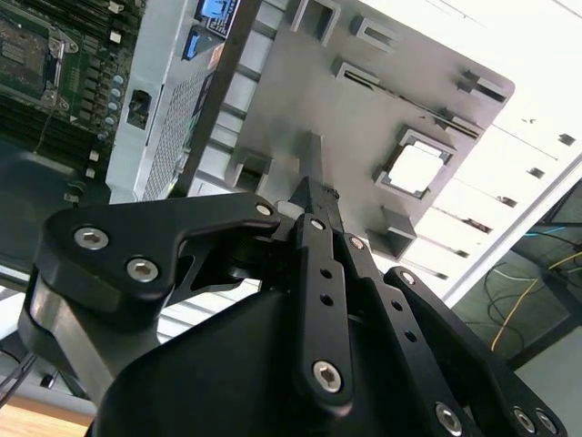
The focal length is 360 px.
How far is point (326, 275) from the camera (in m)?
0.099
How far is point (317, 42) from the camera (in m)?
0.312
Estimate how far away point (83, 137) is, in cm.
34.9
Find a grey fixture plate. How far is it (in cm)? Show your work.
Pixel: (360, 122)
Edge pixels: (262, 73), (453, 173)
Apparent size = sqrt((453 - 262)^2 + (173 - 73)^2) = 216 px
Physical size ≈ 21.6 cm
Depth = focal length * physical size / apparent size = 360 * 21.6 / 216 = 36.0 cm
